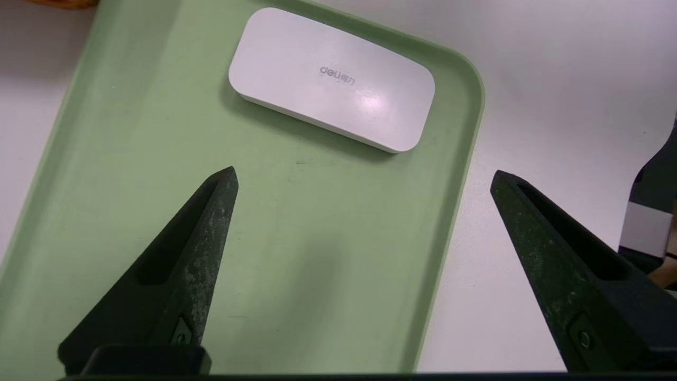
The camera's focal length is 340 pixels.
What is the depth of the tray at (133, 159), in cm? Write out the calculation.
Actual size ≈ 29.0 cm
Edge pixels: (29, 190), (461, 190)
Apparent size = 461 − 29 = 432 px
Depth = focal length × actual size ÷ apparent size = 340 × 29.0 ÷ 432 = 22.8 cm
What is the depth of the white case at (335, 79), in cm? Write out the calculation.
Actual size ≈ 13.1 cm
Edge pixels: (238, 44), (428, 114)
Apparent size = √((428 − 238)² + (114 − 44)²) = 202 px
Depth = focal length × actual size ÷ apparent size = 340 × 13.1 ÷ 202 = 22.0 cm
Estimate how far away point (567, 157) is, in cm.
26.3
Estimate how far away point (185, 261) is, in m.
0.080
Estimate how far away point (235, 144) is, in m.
0.237
